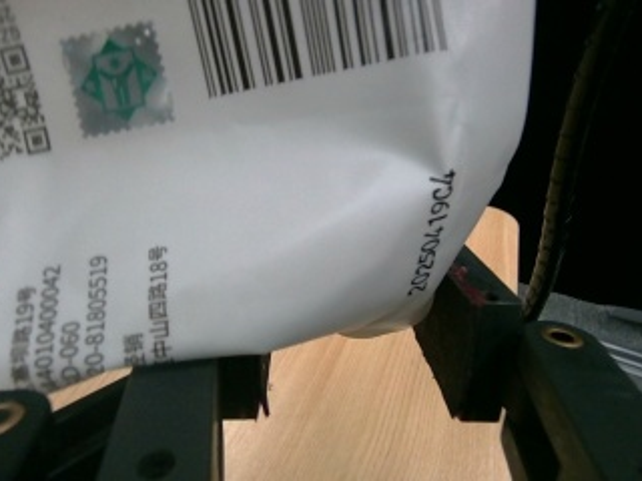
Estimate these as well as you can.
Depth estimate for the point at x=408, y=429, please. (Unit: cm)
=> Estimated at 20.8 cm.
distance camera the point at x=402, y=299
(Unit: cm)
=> It's about 7.3 cm away.
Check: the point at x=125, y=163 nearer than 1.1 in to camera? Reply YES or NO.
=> NO.
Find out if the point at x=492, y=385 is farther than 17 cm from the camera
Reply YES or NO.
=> NO.
